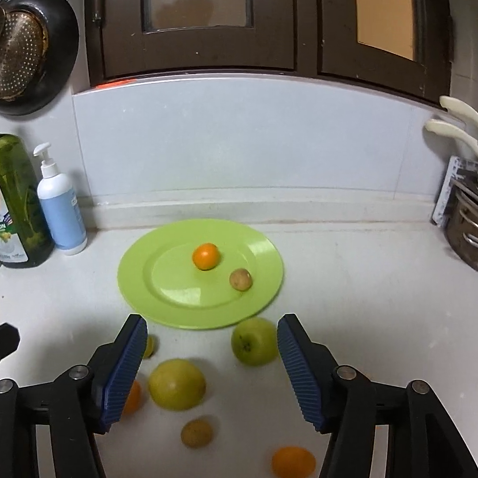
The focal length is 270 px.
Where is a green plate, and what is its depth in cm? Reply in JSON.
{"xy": [164, 309], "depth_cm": 30.3}
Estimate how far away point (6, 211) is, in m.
0.317
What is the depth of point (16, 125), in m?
0.354
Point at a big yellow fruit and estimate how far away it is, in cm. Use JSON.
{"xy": [177, 384], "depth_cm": 19.7}
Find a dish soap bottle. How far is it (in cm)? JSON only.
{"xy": [4, 207], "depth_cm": 31.2}
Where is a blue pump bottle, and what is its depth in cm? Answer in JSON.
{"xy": [59, 207], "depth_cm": 35.7}
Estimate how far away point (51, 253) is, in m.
0.416
